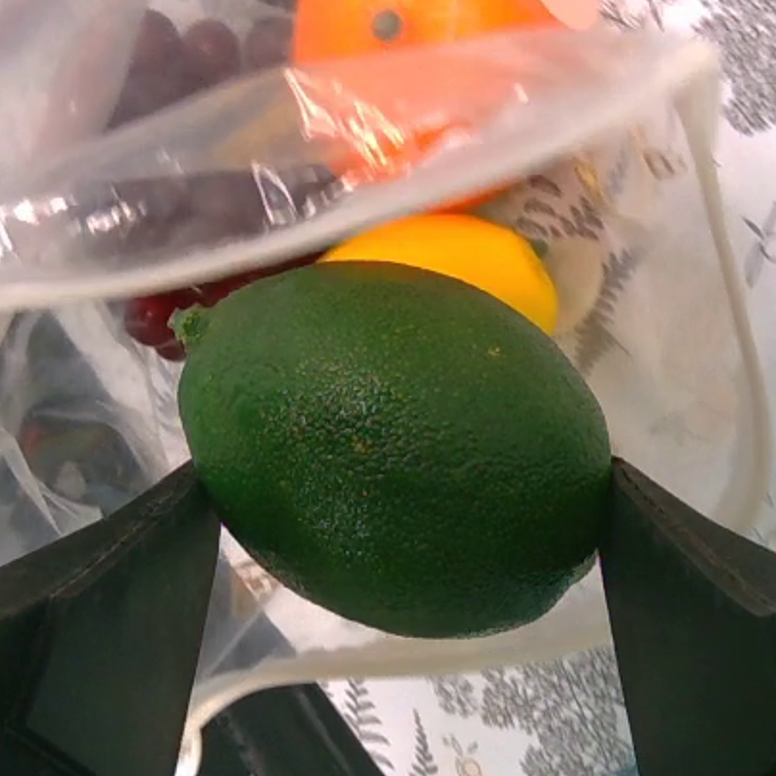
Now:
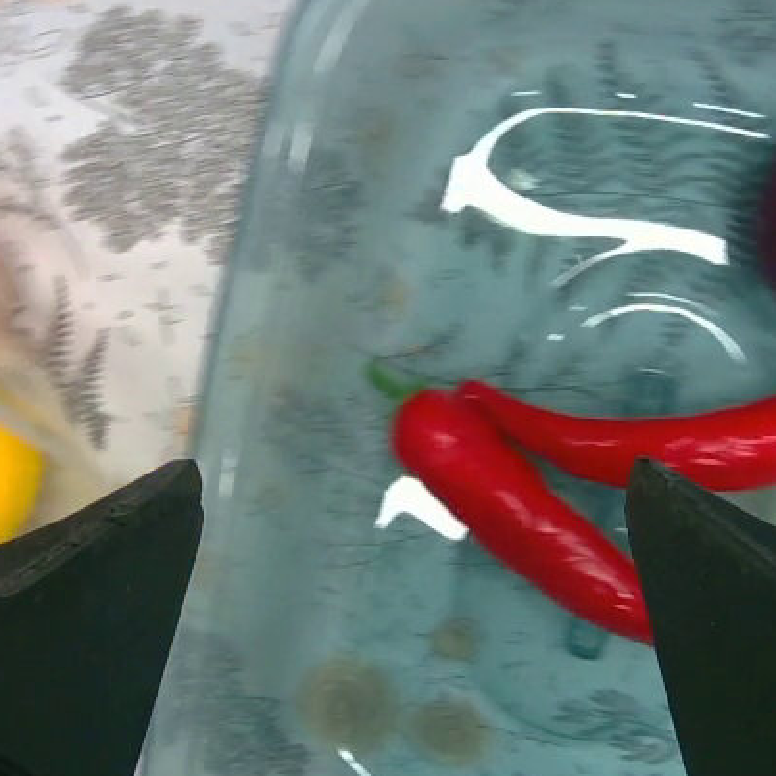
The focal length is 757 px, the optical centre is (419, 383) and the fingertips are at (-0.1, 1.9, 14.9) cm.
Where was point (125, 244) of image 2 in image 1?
[758, 123]
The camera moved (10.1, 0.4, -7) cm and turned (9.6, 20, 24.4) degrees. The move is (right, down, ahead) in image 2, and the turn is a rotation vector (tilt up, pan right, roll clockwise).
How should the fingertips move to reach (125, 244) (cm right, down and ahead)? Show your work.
Match in image 1: (758, 123)
Lens distortion: small
Without the rotation = (758, 123) rotated by (-9.6, -20, -24.4) degrees = (377, 217)
Parallax in x = 377 - 125 = 252 px
Pixels from centre = 377 - 419 = -42 px
Depth = (focal length * move right - pixels from centre * move ahead) / parallax = (757 * 10.1 - (-42) * (-7)) / 252 = (7645.7 - 294) / 252 = 7351.7 / 252 = 29.2 cm
Right of the camera = (x - centre x) * depth / focal length = (125 - 419) * 29.2 / 757 = -11.3 cm
Down from the camera = (y - centre y) * depth / focal length = (244 - 383) * 29.2 / 757 = -5.4 cm
Offset = (right, down, depth) - fingertips = (-11.3, -5.4, 29.2) - (-0.1, 1.9, 14.9) = (-11.2, -7.3, 14.3) cm
Between the fingers? no
